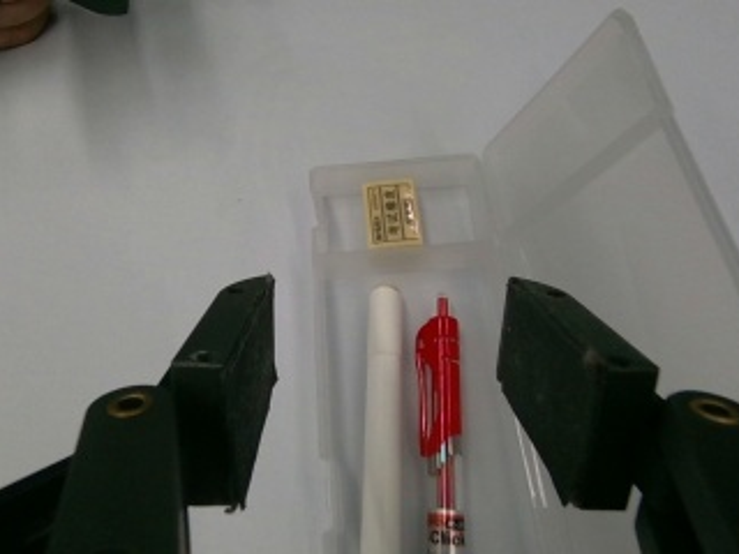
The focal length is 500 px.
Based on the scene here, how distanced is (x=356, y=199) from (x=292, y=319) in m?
0.063

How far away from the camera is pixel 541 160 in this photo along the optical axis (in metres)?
0.179

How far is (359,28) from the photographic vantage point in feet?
0.916

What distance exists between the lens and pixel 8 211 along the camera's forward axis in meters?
0.227

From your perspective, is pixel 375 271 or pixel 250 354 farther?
pixel 375 271

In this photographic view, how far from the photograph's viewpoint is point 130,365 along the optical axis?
0.636 feet

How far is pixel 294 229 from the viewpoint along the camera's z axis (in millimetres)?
221

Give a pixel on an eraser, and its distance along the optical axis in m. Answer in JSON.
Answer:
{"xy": [393, 213], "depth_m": 0.209}

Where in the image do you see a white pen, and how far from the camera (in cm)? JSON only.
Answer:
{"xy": [382, 393], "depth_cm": 18.3}

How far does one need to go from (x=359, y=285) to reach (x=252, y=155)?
8.7 cm

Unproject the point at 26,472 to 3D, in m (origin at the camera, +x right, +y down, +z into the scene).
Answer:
(-0.126, 0.072, 0.176)

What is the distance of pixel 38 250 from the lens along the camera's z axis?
0.714 ft

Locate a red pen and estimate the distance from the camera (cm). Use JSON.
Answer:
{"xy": [439, 393], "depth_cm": 17.8}

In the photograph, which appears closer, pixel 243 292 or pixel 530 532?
pixel 243 292

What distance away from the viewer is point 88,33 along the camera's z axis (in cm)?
28.2

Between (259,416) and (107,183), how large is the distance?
193 mm

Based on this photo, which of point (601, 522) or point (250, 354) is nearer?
point (250, 354)

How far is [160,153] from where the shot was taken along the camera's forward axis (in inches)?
9.50

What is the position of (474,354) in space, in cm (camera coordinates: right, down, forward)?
(4.0, 3.0, 19.5)

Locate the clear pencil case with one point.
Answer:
(405, 347)

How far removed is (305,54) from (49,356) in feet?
0.644
